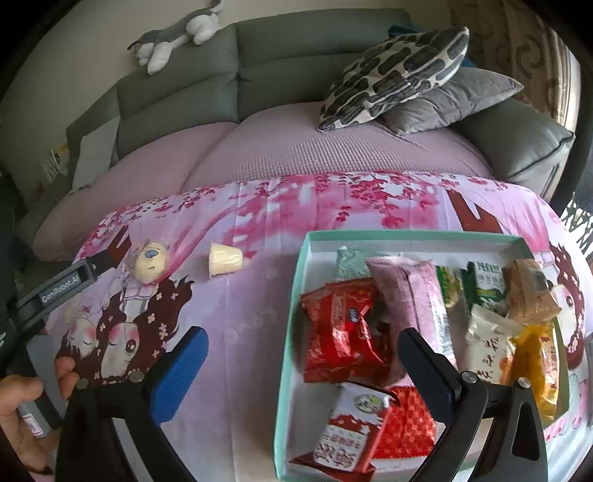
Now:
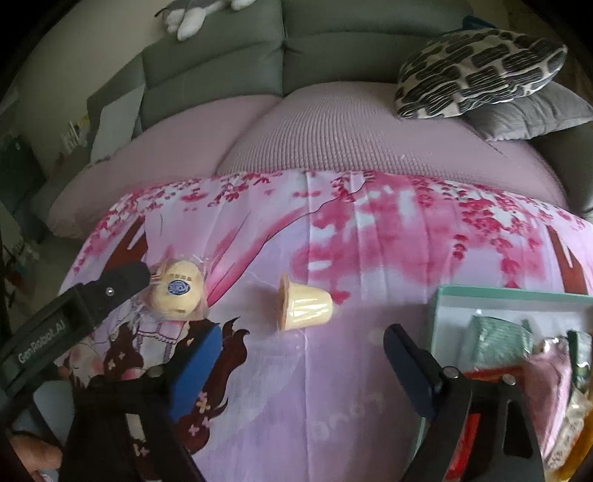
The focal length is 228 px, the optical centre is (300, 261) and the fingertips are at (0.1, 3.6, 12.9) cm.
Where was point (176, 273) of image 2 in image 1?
[150, 246]
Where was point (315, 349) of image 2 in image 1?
[232, 286]
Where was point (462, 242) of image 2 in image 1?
[346, 210]
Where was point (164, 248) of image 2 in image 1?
[143, 241]
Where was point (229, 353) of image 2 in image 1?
[181, 296]
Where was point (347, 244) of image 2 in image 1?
[258, 223]
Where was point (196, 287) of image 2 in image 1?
[162, 254]
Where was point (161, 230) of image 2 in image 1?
[140, 232]
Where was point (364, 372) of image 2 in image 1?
[262, 296]
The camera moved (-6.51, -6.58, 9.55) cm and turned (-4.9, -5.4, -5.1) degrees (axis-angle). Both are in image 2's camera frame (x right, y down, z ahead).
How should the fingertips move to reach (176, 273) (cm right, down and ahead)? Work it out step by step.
Match in image 1: (150, 246)
Lens distortion: too large to triangulate
Depth by eye ≈ 16.3 cm
Right of the camera ≈ -9.9 cm
Down from the camera ≈ 1.0 cm
Offset = (right, down, depth) - fingertips = (-9.9, 1.0, 16.3) - (0.1, 3.6, 12.9) = (-10.0, -2.6, 3.4) cm
Between the fingers? no
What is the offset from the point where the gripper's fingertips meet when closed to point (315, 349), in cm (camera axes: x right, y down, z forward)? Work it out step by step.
Match in image 1: (232, 286)
Lens distortion: small
Corrected for the turn = (232, 286) rotated by (4.9, 5.4, 5.1) degrees = (254, 261)
Parallax in y = 261 - 349 = -88 px
Pixels from centre = 261 - 261 = 0 px
Depth = (focal length × move down - pixels from centre × move ahead) / parallax = (228 × (-6.58) - 0 × 9.55) / (-88) = (-1500.24 - 0) / (-88) = -1500.24 / (-88) = 17.0 cm
Right of the camera ≈ 1.1 cm
Down from the camera ≈ 6.9 cm
Offset = (right, down, depth) - fingertips = (1.1, 6.9, 17.0) - (0.1, 3.6, 12.9) = (1.0, 3.3, 4.1) cm
Between the fingers? no
